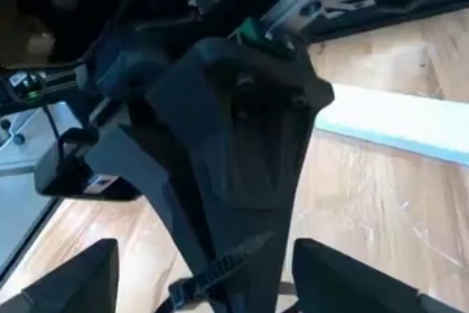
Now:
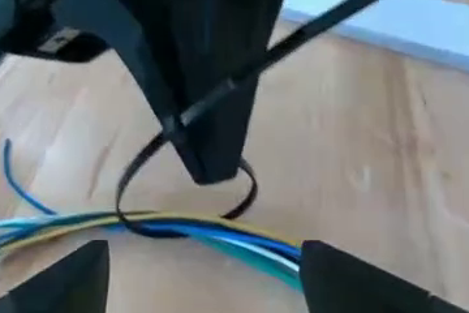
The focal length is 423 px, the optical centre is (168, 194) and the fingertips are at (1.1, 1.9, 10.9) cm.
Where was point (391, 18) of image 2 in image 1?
[441, 128]
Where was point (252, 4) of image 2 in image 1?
[275, 145]
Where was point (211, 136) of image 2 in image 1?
[239, 286]
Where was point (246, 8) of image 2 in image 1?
[269, 150]
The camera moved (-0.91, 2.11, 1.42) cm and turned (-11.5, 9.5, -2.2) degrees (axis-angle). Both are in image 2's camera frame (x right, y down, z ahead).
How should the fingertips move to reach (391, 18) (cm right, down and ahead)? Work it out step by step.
Same point in image 1: (441, 128)
Lens distortion: small
Corrected for the turn = (441, 128) rotated by (11.5, -9.5, 2.2) degrees = (364, 56)
Disparity in y = 56 − 18 = 38 px
Pixels from centre = 56 − 194 = -138 px
Depth = (focal length × move down − pixels from centre × move ahead) ÷ disparity = (423 × 2.11 − (-138) × 1.42) ÷ 38 = (892.53 − (-195.96)) ÷ 38 = 1088.49 ÷ 38 = 28.6 cm
Right of the camera ≈ 15.2 cm
Down from the camera ≈ -12.0 cm
From the fingertips = (right, down, depth) − fingertips = (15.2, -12.0, 28.6) − (1.1, 1.9, 10.9) = (14.1, -13.9, 17.7) cm
Between the fingers? no
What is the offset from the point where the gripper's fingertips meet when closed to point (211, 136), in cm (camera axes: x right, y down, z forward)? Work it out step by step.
Same point in image 1: (239, 286)
Lens distortion: small
Corrected for the turn = (239, 286) rotated by (11.5, -9.5, 2.2) degrees = (165, 200)
Disparity in y = 200 − 136 = 64 px
Pixels from centre = 200 − 194 = 6 px
Depth = (focal length × move down − pixels from centre × move ahead) ÷ disparity = (423 × 2.11 − 6 × 1.42) ÷ 64 = (892.53 − 8.52) ÷ 64 = 884.01 ÷ 64 = 13.8 cm
Right of the camera = (x − centre x) × depth ÷ focal length = (211 − 168) × 13.8 ÷ 423 = 1.4 cm
Down from the camera = (y − centre y) × depth ÷ focal length = (136 − 194) × 13.8 ÷ 423 = -1.9 cm
From the fingertips = (right, down, depth) − fingertips = (1.4, -1.9, 13.8) − (1.1, 1.9, 10.9) = (0.3, -3.8, 2.9) cm
Between the fingers? no
